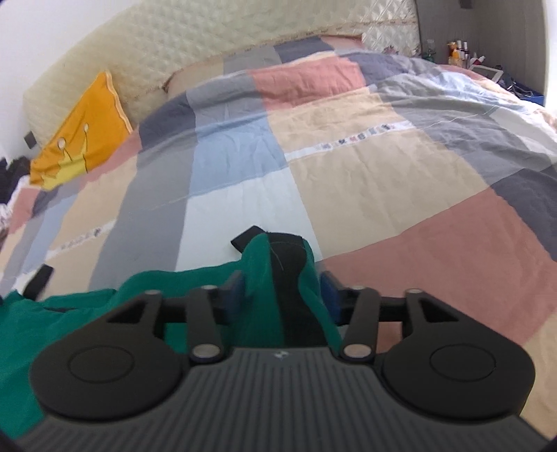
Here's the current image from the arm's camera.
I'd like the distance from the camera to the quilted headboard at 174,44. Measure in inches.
28.0
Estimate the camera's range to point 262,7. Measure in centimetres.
67.5
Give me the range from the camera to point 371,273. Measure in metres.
0.226
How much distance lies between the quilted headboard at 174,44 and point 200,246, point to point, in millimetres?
813
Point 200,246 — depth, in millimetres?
301
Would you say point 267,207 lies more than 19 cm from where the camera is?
Yes
